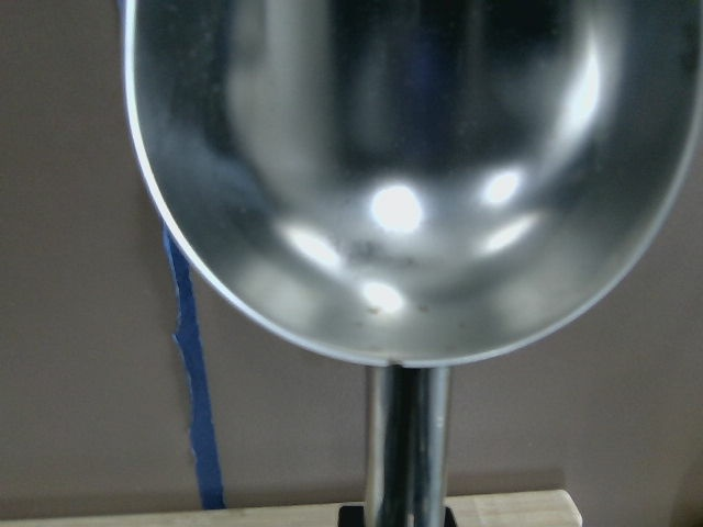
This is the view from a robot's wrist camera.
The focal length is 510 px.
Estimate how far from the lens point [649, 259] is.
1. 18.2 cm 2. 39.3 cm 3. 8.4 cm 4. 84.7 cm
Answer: 1. 18.2 cm
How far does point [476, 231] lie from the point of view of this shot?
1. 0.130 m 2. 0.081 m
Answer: 1. 0.130 m
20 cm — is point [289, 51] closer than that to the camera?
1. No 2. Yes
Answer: 2. Yes
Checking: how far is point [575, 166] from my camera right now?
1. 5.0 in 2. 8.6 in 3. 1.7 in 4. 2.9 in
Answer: 1. 5.0 in
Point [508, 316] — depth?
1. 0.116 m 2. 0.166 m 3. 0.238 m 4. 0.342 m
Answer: 1. 0.116 m
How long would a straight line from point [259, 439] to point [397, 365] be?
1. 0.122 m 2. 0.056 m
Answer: 1. 0.122 m
